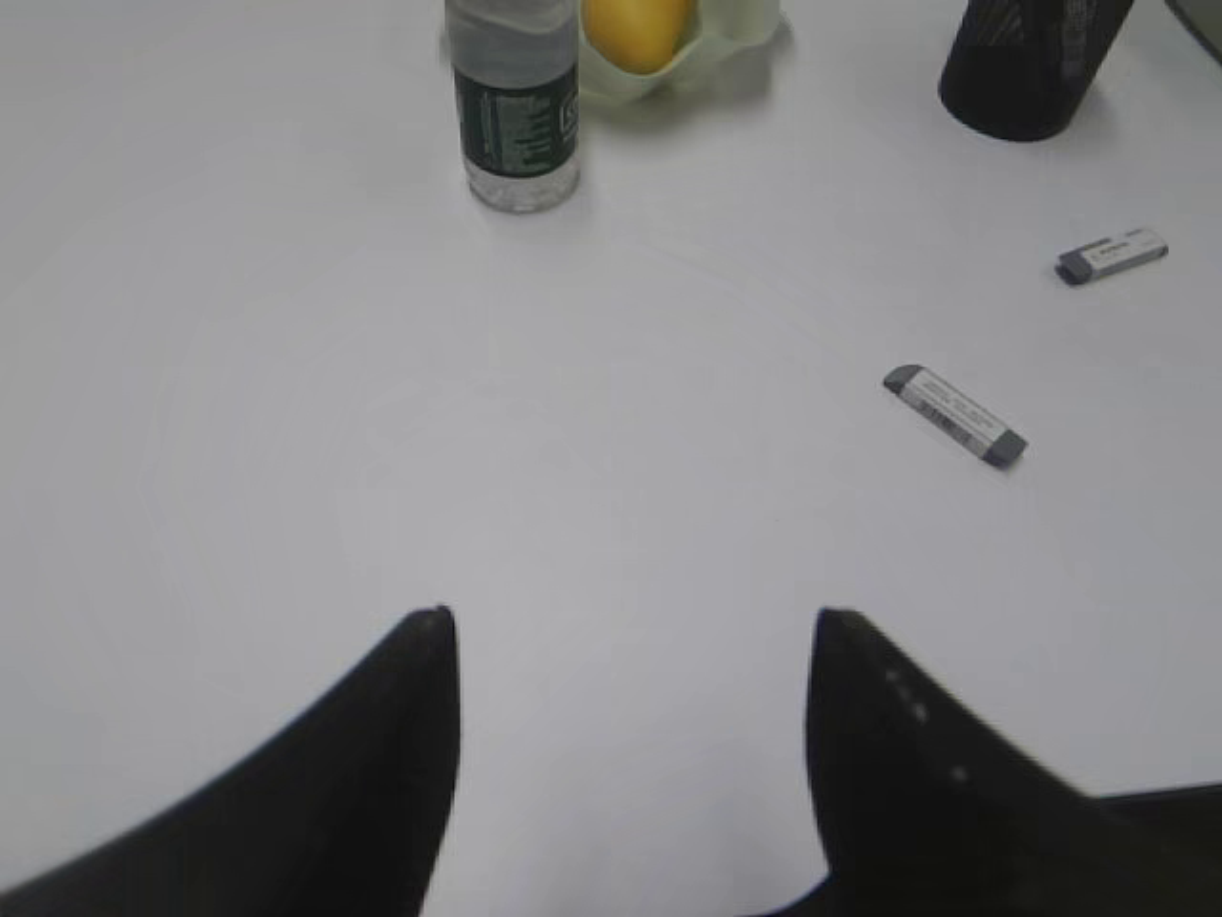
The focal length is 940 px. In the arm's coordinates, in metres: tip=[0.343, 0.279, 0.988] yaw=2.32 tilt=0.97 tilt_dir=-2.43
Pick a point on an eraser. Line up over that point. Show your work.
Eraser: at (940, 402)
Where the gripper would land: (580, 913)
Error right in the picture ~ 0.150 m
Error up in the picture ~ 0.201 m
Picture right, in the arm's axes = (cos(yaw), sin(yaw)) = (cos(2.32), sin(2.32)) = (-0.681, 0.732)
Picture up, in the arm's axes = (-sin(yaw), cos(yaw)) = (-0.732, -0.681)
Move = error right * picture right + error up * picture up = 0.150 * (-0.681, 0.732) + 0.201 * (-0.732, -0.681) = (-0.249, -0.027) m
Goal = tip + move = (0.343, 0.279) + (-0.249, -0.027) = (0.094, 0.252) m
Distance to move = sqrt((-0.249)**2 + (-0.027)**2) = 0.250 m
Lined up to begin with (within 0.02 m)? 0.250 >= 0.02, so no
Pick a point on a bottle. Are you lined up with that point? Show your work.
Bottle: at (510, 46)
Where the gripper would land: (580, 913)
Error right in the picture ~ -0.042 m
Error up in the picture ~ 0.320 m
Picture right, in the arm's axes = (cos(yaw), sin(yaw)) = (cos(2.32), sin(2.32)) = (-0.681, 0.732)
Picture up, in the arm's axes = (-sin(yaw), cos(yaw)) = (-0.732, -0.681)
Move = error right * picture right + error up * picture up = -0.042 * (-0.681, 0.732) + 0.320 * (-0.732, -0.681) = (-0.206, -0.249) m
Goal = tip + move = (0.343, 0.279) + (-0.206, -0.249) = (0.137, 0.030) m
Distance to move = sqrt((-0.206)**2 + (-0.249)**2) = 0.323 m
Lined up (within 0.02 m)? 0.323 >= 0.02, so no
